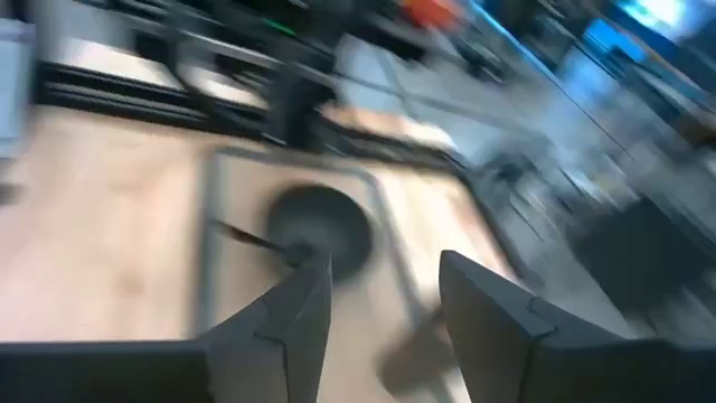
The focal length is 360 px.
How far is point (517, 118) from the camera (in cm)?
371.2
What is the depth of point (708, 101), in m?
2.15
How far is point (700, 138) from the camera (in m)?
2.17
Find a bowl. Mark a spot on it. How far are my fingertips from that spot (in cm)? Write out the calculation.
Where the fingertips would meet: pixel (389, 265), depth ≈ 10.9 cm
Bowl: pixel (319, 224), depth ≈ 47.5 cm
Forward = object depth − fingertip depth = 47.5 − 10.9 = 36.6 cm
Right of the fingertips ≈ -5.6 cm
Down from the fingertips ≈ 0.9 cm
Straight-line distance = √(forward² + right² + down²) = √(36.6² + (-5.6)² + 0.9²) = 37.0 cm
